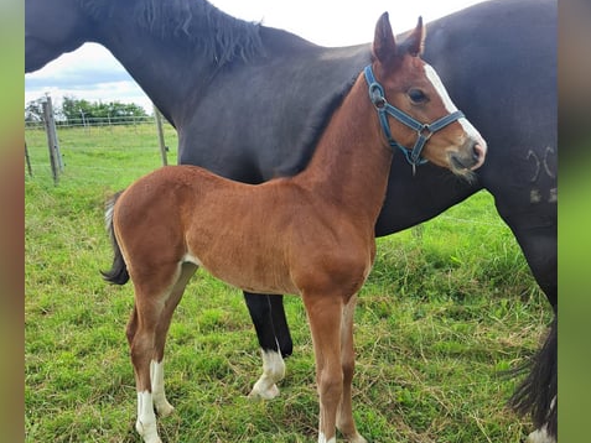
**Question:** Find out if the dark brown adult horse at <296, 93> is farther than 10 ft from the camera
Yes or no?
**Answer:** No.

**Question:** What is the depth value of the brown foal? Answer in feet. Reply in plain English.
**Answer:** Roughly 5.5 ft.

**Question:** Compute the depth of the surface at <285, 116> in camera coordinates. Answer in feet. Reply in plain English.
**Answer:** I'd estimate 6.2 ft.

**Question:** camera to the surface at <56, 113> distance pls
Answer in feet. Reply in plain English.
**Answer:** 6.3 ft, roughly.

**Question:** What's the depth to the surface at <154, 244>? Answer in feet. Reply in plain English.
**Answer:** The surface at <154, 244> sits about 5.9 ft away.

